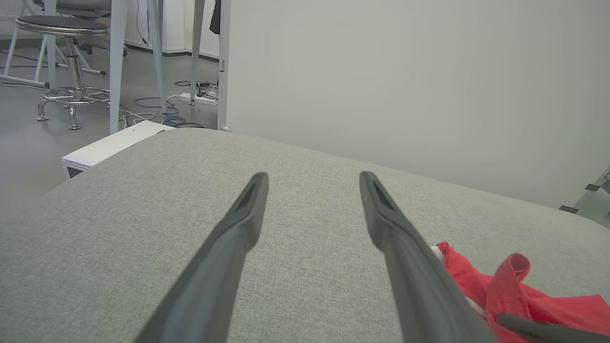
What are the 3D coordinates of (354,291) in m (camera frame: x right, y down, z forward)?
(0.052, 0.133, 0.239)

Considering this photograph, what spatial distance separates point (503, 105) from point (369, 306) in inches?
26.63

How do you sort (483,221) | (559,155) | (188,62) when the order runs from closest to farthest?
(483,221), (559,155), (188,62)

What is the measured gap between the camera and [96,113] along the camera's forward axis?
1294 mm

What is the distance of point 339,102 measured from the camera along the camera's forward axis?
2.288 ft

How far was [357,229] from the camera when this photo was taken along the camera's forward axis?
1.024 feet

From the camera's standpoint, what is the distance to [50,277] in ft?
0.64

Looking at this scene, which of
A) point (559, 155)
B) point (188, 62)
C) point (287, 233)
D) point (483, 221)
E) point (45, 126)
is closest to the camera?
point (287, 233)

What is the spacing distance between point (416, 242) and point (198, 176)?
345mm

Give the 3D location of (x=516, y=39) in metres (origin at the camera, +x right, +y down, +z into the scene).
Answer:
(0.511, -0.299, 0.538)

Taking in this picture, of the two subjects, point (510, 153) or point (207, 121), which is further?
point (207, 121)

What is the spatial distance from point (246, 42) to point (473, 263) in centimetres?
72.2

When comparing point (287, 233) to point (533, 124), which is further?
point (533, 124)

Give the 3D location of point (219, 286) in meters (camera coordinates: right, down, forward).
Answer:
(-0.023, 0.033, 0.062)

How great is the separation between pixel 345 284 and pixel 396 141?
0.56 m

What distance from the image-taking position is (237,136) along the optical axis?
0.52 meters

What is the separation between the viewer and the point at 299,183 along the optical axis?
0.38 m

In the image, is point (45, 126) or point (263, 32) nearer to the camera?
point (263, 32)

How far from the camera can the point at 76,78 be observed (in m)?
1.11

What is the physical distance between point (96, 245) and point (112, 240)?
0.01 meters

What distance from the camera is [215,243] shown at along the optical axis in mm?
69

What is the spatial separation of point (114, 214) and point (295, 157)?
0.29 m

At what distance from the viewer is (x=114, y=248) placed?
0.757 ft
